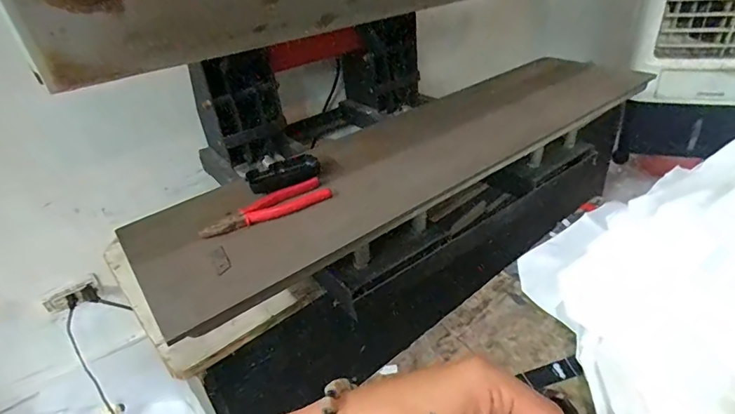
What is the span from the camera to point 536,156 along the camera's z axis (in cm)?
77.6

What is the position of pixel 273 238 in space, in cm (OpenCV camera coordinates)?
(-12.1, 4.1, 55.8)

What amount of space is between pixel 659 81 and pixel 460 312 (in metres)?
1.04

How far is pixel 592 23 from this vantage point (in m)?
1.84

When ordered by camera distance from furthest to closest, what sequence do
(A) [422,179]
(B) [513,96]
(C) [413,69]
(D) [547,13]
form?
(D) [547,13], (C) [413,69], (B) [513,96], (A) [422,179]

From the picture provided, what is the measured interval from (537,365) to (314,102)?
86.8 centimetres

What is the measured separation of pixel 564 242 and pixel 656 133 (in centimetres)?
79.1

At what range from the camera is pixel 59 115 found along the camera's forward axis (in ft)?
2.60

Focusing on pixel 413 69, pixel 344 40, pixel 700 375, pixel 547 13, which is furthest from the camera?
pixel 547 13

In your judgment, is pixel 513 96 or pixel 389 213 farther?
pixel 513 96

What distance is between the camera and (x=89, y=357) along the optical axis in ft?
3.62

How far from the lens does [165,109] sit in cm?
82.7

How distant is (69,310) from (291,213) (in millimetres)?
750

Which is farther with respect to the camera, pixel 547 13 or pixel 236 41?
pixel 547 13

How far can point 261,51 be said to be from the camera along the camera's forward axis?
73.6 cm

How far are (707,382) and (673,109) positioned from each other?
104.1 cm

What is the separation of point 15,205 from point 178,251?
58.5 centimetres

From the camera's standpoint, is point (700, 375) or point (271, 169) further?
point (271, 169)

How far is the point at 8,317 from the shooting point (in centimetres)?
96.2

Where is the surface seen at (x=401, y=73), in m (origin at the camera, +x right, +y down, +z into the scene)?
(0.090, -0.355, 1.159)

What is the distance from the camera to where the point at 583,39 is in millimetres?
1876

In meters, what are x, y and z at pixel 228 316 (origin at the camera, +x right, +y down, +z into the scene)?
(-0.151, 0.119, 0.476)

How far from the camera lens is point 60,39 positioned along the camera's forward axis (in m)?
0.50
